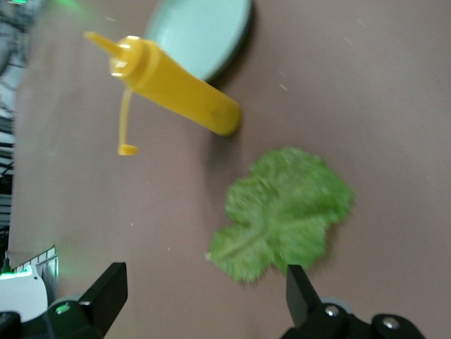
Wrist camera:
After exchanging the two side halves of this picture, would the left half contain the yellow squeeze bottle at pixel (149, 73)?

no

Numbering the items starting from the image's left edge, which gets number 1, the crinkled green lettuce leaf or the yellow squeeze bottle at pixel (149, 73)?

the yellow squeeze bottle

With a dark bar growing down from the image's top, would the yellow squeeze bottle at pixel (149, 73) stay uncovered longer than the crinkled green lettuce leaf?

no

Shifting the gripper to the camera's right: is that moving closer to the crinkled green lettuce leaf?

yes

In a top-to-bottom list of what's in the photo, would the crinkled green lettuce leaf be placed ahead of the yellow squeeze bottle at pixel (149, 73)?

no

